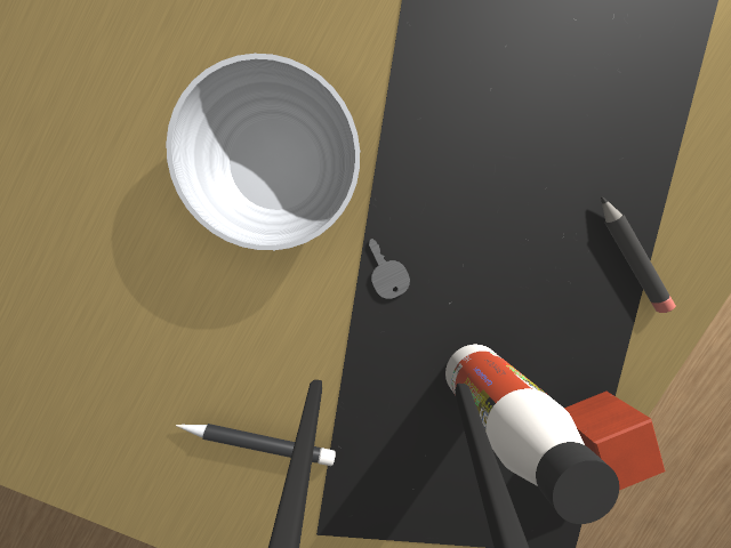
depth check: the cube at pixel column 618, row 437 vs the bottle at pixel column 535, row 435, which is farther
The cube is deeper.

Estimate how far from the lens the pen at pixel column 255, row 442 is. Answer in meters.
That's 0.259 meters.

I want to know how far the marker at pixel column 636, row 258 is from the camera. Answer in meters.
The depth is 0.261 meters.

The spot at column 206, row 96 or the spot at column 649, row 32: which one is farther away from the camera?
Looks like the spot at column 649, row 32.

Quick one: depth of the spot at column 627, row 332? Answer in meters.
The depth is 0.282 meters.

